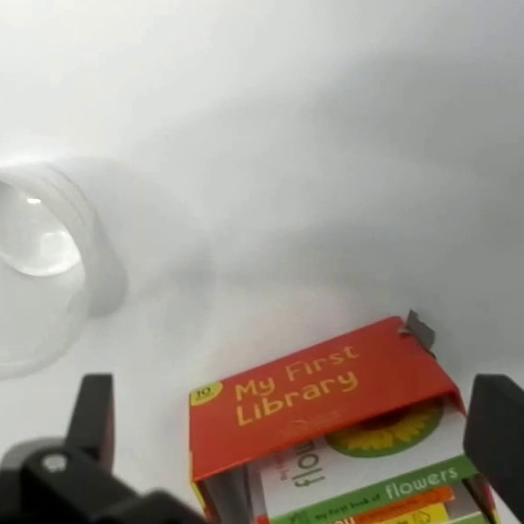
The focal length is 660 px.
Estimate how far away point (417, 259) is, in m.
0.38
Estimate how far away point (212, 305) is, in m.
0.40
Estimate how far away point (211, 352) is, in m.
0.41
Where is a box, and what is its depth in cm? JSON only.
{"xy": [365, 374], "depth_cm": 34.7}
